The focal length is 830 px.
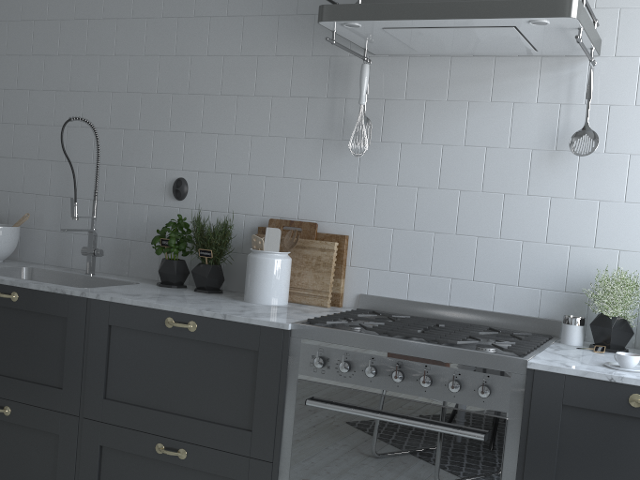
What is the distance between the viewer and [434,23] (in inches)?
105

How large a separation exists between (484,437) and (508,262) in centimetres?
82

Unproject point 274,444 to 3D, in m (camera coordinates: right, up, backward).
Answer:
(-0.15, -0.69, -2.78)

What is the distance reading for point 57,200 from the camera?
3959 millimetres

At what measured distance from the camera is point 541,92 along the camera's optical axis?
3.02m

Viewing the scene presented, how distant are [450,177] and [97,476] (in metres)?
1.74

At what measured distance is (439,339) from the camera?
2.63m

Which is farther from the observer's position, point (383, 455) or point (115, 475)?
point (115, 475)

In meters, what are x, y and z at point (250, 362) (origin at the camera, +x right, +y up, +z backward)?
(-0.24, -0.42, -2.83)

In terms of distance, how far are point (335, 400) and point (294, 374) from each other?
17cm

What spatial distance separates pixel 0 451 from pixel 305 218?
1.54 meters

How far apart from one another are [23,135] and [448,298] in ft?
7.36

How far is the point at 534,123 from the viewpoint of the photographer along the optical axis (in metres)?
3.03

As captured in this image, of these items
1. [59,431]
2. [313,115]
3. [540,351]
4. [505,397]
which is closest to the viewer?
[505,397]

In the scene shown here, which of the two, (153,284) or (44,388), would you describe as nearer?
(44,388)

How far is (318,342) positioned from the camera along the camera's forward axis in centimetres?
272

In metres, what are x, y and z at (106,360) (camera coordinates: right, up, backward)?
(-0.79, -0.45, -3.08)

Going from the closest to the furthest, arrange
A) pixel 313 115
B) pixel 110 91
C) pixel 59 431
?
pixel 59 431 → pixel 313 115 → pixel 110 91

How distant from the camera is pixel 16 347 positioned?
3269 millimetres

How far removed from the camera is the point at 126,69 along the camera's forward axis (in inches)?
149

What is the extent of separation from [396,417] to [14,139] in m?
2.52

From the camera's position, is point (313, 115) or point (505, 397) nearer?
point (505, 397)

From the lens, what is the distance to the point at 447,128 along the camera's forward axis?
3161 millimetres
